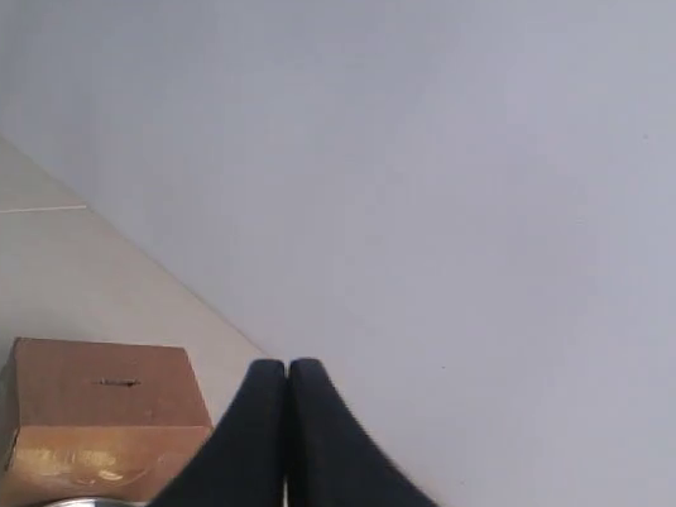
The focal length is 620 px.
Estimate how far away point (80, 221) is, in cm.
117.5
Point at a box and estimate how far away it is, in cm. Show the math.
Location: (96, 421)
Opposite edges: (100, 343), (100, 496)
Apparent size = 496 - 343 = 153 px
Physical size ≈ 15.8 cm
Distance = focal length * physical size / apparent size = 620 * 15.8 / 153 = 64.0 cm
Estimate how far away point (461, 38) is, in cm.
74.7
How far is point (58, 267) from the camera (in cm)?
100.9
